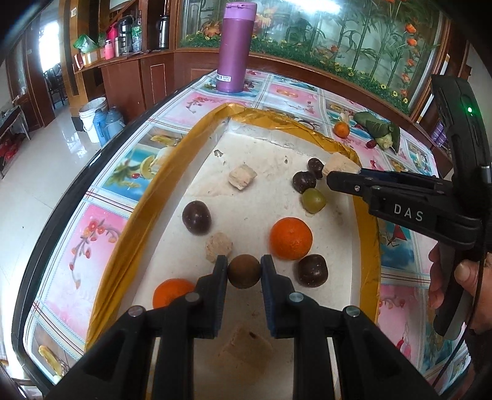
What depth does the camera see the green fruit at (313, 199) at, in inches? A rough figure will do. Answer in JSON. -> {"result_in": 7}
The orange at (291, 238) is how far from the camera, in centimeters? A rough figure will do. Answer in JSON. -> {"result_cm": 14}
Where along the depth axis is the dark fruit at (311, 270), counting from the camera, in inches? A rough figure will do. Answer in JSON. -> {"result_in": 5}
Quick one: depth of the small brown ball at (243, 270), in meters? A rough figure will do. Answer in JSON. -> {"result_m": 0.11}
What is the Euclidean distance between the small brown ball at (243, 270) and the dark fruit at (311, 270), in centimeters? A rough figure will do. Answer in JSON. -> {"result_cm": 6}
